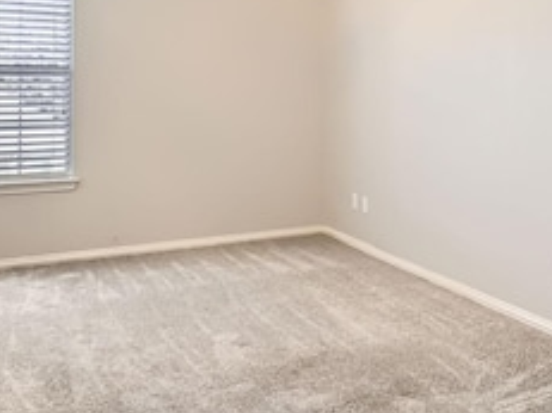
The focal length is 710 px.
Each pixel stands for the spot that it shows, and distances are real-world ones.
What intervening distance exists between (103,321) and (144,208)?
1682 millimetres

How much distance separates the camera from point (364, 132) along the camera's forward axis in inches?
209

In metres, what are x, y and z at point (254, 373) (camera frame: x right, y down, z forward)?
(-0.06, 0.68, 3.24)

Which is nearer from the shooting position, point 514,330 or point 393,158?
point 514,330

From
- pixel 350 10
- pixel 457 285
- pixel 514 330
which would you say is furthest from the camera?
pixel 350 10

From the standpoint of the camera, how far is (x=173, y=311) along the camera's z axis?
4212 mm

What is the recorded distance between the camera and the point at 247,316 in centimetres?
402

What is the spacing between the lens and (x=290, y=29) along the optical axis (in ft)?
19.2

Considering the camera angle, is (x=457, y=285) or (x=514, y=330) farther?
(x=457, y=285)

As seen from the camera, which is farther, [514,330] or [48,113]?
[48,113]

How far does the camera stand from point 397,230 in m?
4.89

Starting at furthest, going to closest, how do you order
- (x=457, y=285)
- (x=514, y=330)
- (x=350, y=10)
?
1. (x=350, y=10)
2. (x=457, y=285)
3. (x=514, y=330)

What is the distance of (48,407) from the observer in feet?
10.2

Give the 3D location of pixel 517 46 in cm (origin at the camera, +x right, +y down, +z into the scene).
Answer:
(125, -82, 347)

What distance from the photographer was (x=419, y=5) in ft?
14.4

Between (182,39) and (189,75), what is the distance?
28 centimetres

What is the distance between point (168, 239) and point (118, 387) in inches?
103

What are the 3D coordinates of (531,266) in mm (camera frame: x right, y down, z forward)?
(1307, 319, 3535)

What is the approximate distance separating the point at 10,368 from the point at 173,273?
5.16ft

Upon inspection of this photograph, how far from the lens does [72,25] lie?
211 inches

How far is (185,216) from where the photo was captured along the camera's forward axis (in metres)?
5.81

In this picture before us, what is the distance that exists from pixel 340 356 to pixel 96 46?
3.19 metres

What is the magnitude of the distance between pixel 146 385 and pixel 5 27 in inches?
123
